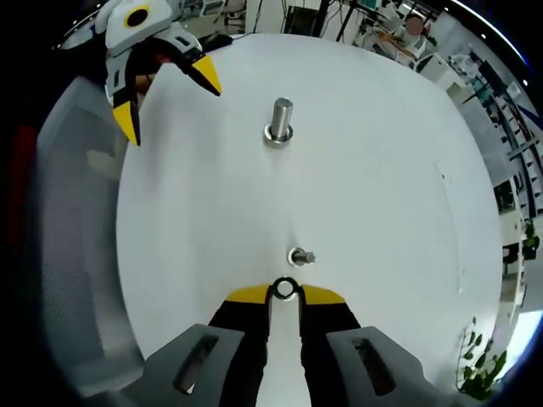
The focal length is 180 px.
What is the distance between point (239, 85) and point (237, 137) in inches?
4.70

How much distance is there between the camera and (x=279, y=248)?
19.1cm

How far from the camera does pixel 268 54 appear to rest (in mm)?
286

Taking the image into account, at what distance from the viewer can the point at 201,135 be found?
8.51 inches

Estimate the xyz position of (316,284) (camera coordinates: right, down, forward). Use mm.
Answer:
(43, 85, 185)

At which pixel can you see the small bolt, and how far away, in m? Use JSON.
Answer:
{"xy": [299, 255], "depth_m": 0.172}

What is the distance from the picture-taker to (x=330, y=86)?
273mm

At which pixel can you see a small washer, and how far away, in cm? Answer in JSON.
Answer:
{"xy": [286, 281], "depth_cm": 13.0}

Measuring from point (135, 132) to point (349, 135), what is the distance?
0.28 meters

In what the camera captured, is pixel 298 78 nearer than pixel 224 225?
No

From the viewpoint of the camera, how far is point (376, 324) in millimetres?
178

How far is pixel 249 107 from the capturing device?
0.775ft

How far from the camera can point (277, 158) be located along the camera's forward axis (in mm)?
218

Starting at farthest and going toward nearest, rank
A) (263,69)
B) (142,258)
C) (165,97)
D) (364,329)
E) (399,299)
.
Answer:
(263,69), (165,97), (399,299), (142,258), (364,329)

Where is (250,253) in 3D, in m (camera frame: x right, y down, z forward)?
(-0.029, 0.048, 0.187)

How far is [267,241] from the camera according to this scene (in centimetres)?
19.2

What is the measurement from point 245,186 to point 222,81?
0.687 feet

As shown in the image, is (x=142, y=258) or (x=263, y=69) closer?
(x=142, y=258)

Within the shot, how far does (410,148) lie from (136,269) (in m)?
0.48
